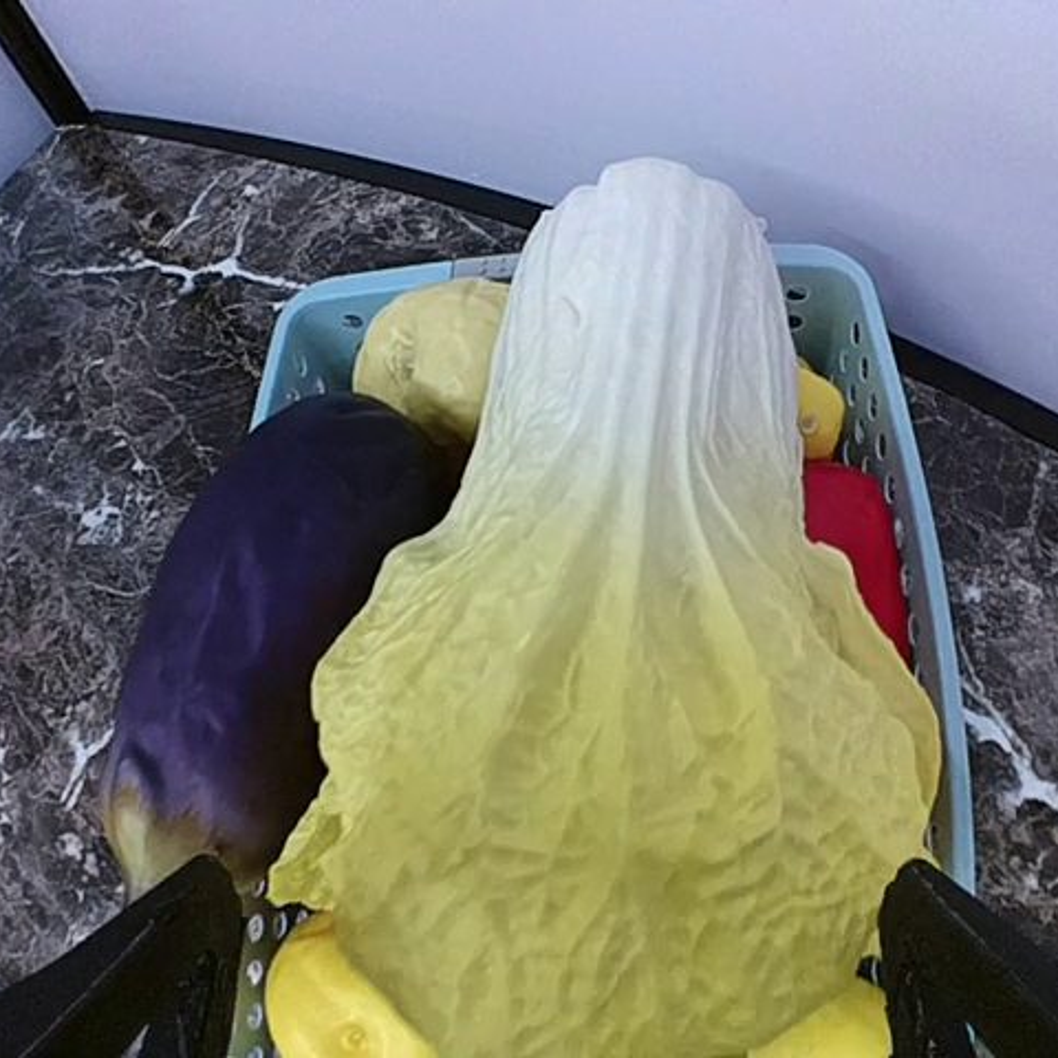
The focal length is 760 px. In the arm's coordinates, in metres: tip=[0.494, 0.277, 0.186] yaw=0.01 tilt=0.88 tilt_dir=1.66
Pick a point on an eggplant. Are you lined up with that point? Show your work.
Eggplant: pixel (214, 770)
Spot straight below the gripper: (561, 913)
Offset right in the picture ≈ -0.075 m
Offset up in the picture ≈ 0.023 m
Picture right, in the arm's axes = (cos(yaw), sin(yaw)) = (cos(0.01), sin(0.01)) = (1.000, 0.010)
Picture up, in the arm's axes = (-sin(yaw), cos(yaw)) = (-0.010, 1.000)
Move = offset right × picture right + offset up × picture up = -0.075 × (1.000, 0.010) + 0.023 × (-0.010, 1.000) = (-0.075, 0.022) m
Goal = tip + move = (0.494, 0.277) + (-0.075, 0.022) = (0.419, 0.299) m
Distance to move = √((-0.075)² + 0.022²) = 0.078 m
Lined up (within 0.02 m)? 0.078 ≥ 0.02, so no
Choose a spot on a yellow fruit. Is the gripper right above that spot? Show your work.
Yellow fruit: pixel (823, 406)
Spot straight below the gripper: (561, 913)
Offset right in the picture ≈ 0.070 m
Offset up in the picture ≈ 0.129 m
Picture right, in the arm's axes = (cos(yaw), sin(yaw)) = (cos(0.01), sin(0.01)) = (1.000, 0.010)
Picture up, in the arm's axes = (-sin(yaw), cos(yaw)) = (-0.010, 1.000)
Move = offset right × picture right + offset up × picture up = 0.070 × (1.000, 0.010) + 0.129 × (-0.010, 1.000) = (0.069, 0.130) m
Goal = tip + move = (0.494, 0.277) + (0.069, 0.130) = (0.563, 0.407) m
Distance to move = √(0.069² + 0.130²) = 0.147 m
Lined up (within 0.02 m)? 0.147 ≥ 0.02, so no
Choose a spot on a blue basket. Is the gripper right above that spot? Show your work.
Blue basket: pixel (836, 318)
Spot straight below the gripper: (561, 913)
Offset right in the picture ≈ 0.089 m
Offset up in the picture ≈ 0.180 m
Picture right, in the arm's axes = (cos(yaw), sin(yaw)) = (cos(0.01), sin(0.01)) = (1.000, 0.010)
Picture up, in the arm's axes = (-sin(yaw), cos(yaw)) = (-0.010, 1.000)
Move = offset right × picture right + offset up × picture up = 0.089 × (1.000, 0.010) + 0.180 × (-0.010, 1.000) = (0.087, 0.181) m
Goal = tip + move = (0.494, 0.277) + (0.087, 0.181) = (0.581, 0.458) m
Distance to move = √(0.087² + 0.181²) = 0.201 m
Lined up (within 0.02 m)? 0.201 ≥ 0.02, so no
